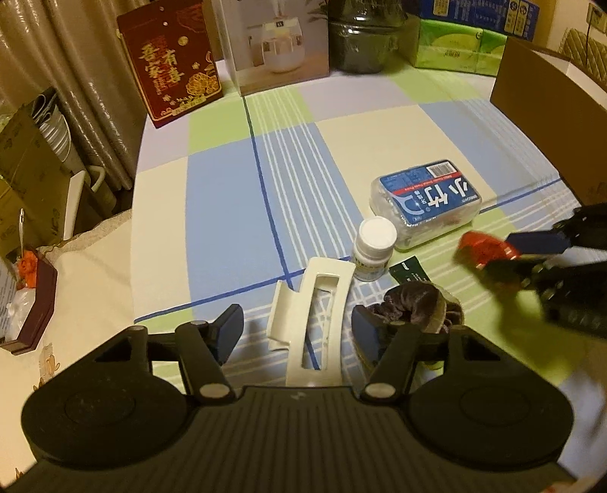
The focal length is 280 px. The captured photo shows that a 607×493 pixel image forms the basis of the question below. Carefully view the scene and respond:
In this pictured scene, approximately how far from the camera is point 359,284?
7.83 inches

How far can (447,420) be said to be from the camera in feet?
0.148

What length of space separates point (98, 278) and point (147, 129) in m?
0.403

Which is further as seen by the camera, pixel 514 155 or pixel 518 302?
pixel 514 155

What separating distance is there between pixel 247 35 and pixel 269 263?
0.280m

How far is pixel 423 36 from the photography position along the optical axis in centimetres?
32.5

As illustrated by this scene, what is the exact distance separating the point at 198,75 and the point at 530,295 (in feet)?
1.413

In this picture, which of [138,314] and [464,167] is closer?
[138,314]

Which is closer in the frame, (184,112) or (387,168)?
(387,168)

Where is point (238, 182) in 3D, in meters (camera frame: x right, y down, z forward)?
(-0.056, -0.056, 0.259)

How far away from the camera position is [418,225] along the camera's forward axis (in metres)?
0.186

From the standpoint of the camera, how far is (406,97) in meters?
0.327

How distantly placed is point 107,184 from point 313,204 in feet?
4.745

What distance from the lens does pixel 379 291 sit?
194 mm

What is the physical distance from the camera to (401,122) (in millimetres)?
296

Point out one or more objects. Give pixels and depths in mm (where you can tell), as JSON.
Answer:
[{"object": "brown cardboard box", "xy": [550, 114]}, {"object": "blue-labelled clear box", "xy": [426, 203]}, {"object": "dark green sachet", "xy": [408, 271], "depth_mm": 198}, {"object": "red card", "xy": [170, 65], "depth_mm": 266}, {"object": "humidifier box", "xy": [277, 42], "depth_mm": 296}, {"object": "white pill bottle", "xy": [373, 248], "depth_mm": 165}]

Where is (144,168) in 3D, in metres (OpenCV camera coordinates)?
(-0.177, -0.084, 0.285)

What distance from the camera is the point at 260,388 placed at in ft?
0.201
